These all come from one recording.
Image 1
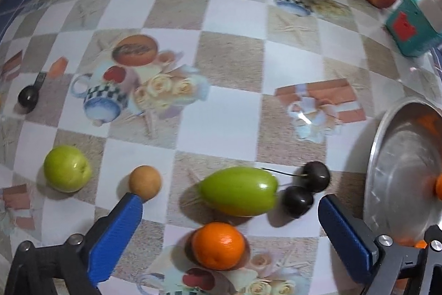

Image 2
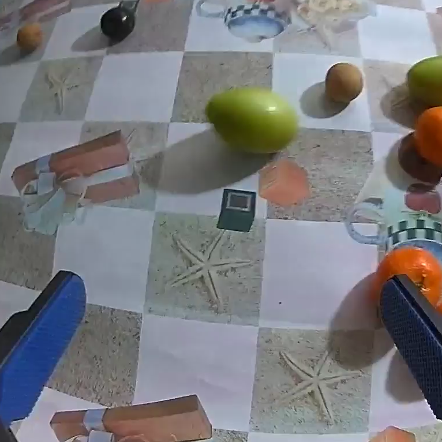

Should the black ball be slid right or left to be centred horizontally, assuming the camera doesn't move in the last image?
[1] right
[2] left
1
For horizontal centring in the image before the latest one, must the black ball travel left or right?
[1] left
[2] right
1
